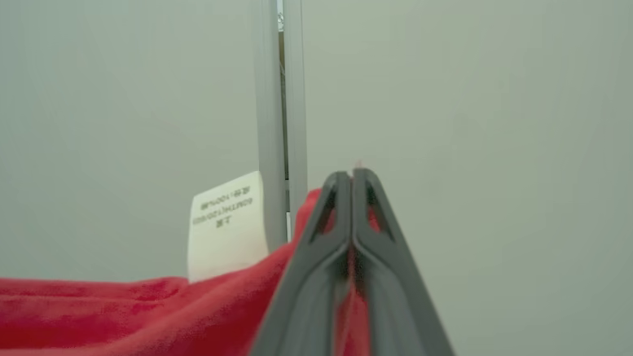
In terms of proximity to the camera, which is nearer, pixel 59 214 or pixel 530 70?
pixel 530 70

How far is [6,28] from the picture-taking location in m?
0.781

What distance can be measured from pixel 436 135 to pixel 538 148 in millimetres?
136

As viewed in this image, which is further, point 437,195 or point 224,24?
point 224,24

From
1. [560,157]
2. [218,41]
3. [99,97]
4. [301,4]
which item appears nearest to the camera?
[560,157]

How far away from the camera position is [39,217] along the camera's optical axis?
2.597 feet

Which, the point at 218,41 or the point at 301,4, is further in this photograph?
the point at 218,41

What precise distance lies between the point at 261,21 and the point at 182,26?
14.7 centimetres

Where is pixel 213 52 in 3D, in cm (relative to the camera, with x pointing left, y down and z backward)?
(17.3, -21.0, -66.8)

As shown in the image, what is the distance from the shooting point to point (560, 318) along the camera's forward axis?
0.537 m

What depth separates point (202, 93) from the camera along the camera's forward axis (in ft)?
2.230

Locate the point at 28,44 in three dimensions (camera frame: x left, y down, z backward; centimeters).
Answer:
(55.2, -25.6, -76.9)

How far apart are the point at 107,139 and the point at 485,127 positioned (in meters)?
0.641

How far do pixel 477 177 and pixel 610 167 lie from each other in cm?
16.9

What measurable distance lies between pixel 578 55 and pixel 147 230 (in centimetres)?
72.9

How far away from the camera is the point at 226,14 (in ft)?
2.152

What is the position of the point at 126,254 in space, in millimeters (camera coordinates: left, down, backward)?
(339, 137, -744)

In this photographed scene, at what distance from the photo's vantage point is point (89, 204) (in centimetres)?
75.8

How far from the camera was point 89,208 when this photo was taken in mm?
759

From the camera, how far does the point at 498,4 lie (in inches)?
20.87

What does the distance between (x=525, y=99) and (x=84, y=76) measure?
747 mm

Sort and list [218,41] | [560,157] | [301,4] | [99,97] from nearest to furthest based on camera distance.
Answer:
[560,157], [301,4], [218,41], [99,97]

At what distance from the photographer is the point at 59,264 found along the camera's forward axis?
78.7 cm
